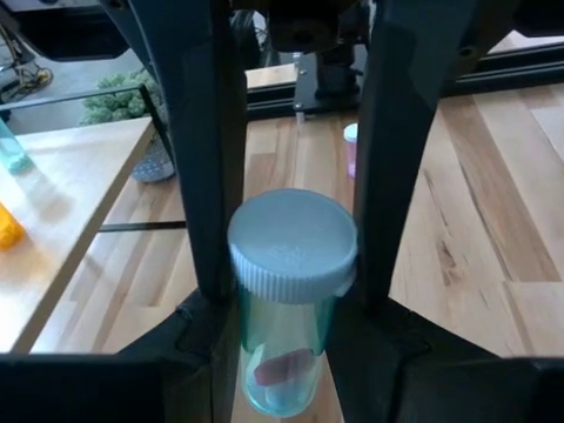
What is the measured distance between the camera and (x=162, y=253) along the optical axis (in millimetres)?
424

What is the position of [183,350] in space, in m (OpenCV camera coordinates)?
(-0.015, 0.022, 0.058)

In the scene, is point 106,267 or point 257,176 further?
point 257,176

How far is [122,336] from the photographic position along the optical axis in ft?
1.161

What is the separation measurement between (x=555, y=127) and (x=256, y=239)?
0.499 metres

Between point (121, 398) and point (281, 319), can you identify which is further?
point (281, 319)

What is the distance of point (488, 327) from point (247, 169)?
1.060 feet

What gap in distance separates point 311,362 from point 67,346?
0.352 metres

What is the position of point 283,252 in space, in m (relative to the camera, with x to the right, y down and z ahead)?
(0.000, 0.008, 0.078)

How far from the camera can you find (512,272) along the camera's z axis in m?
0.334

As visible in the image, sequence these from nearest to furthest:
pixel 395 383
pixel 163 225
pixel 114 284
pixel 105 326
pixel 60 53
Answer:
pixel 395 383
pixel 60 53
pixel 105 326
pixel 114 284
pixel 163 225

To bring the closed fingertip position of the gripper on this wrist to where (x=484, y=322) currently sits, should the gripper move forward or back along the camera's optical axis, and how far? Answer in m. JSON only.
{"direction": "forward", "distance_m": 0.198}

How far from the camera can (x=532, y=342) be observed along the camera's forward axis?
0.955 feet

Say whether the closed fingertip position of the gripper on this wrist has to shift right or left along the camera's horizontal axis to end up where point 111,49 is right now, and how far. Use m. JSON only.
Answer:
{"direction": "left", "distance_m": 0.054}

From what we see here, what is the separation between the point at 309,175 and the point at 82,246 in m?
0.291

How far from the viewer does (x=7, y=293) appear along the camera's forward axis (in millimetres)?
218

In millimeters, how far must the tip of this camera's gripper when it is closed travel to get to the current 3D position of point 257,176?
389

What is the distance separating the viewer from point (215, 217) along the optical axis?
0.081 metres

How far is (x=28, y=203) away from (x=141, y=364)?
31.5 centimetres

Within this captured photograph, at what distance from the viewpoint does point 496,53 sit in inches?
21.83

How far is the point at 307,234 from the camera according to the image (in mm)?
82

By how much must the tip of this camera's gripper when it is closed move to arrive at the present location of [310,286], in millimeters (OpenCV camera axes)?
(4, -5, -35)

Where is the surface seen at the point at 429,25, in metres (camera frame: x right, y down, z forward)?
(0.025, -0.032, 0.067)

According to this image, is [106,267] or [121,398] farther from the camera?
[106,267]

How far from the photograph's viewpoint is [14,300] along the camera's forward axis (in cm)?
21.2

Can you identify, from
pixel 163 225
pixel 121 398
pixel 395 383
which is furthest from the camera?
pixel 163 225

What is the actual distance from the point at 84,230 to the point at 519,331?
326 millimetres
